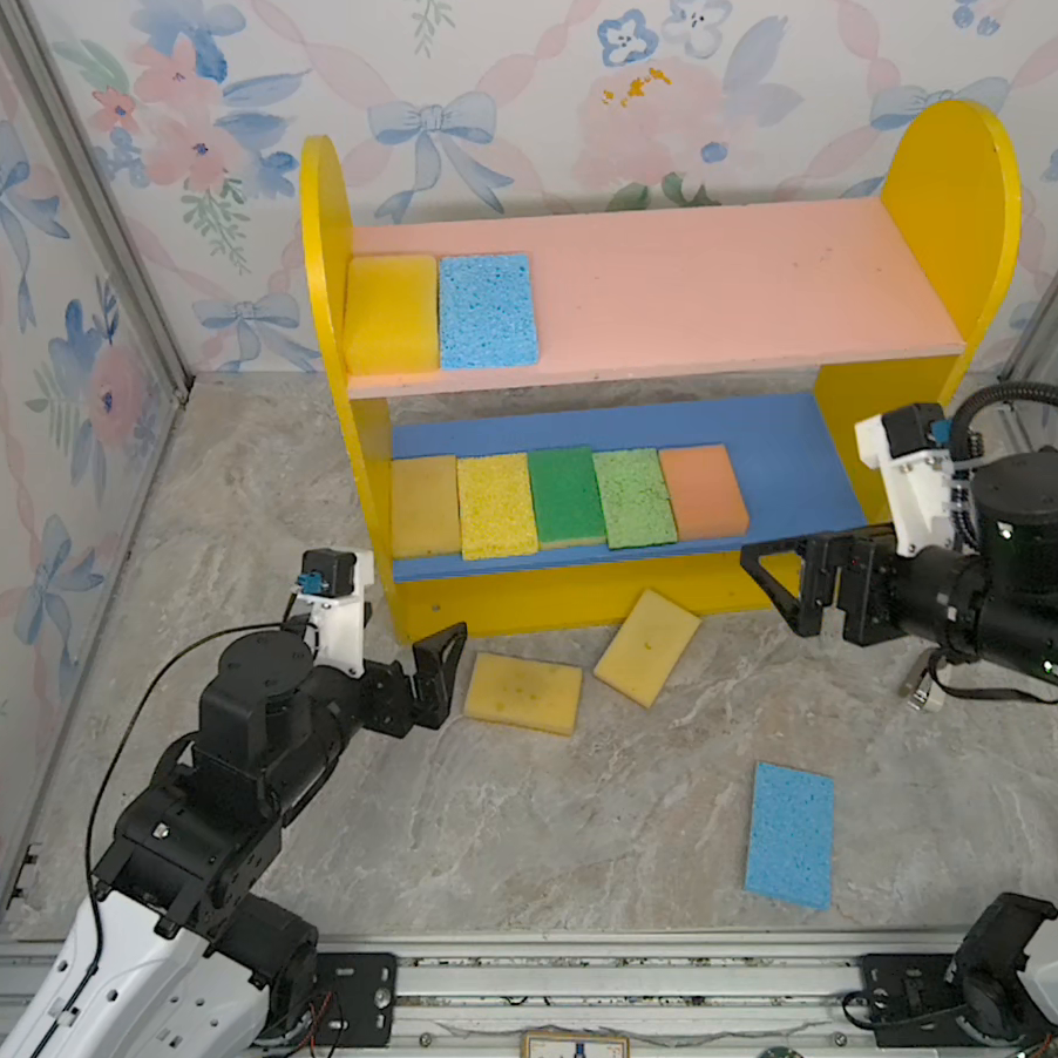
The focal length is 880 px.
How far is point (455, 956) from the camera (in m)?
0.787
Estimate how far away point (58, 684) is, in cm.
97.8
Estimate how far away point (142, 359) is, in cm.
118.4
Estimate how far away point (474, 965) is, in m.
0.785
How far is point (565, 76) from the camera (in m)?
0.942
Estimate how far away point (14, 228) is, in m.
0.906
